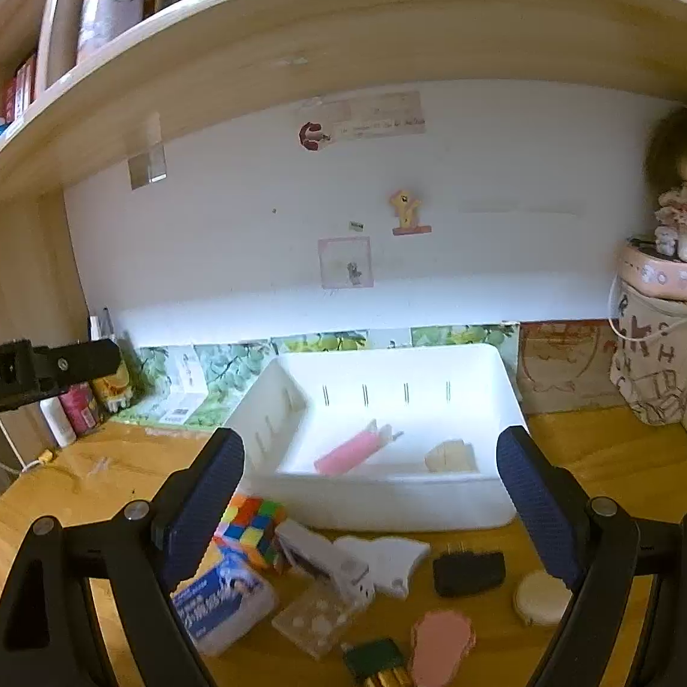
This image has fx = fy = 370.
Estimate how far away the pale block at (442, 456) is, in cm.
40.6
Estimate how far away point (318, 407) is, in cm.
53.9
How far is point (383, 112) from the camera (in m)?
0.416
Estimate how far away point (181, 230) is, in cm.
51.1
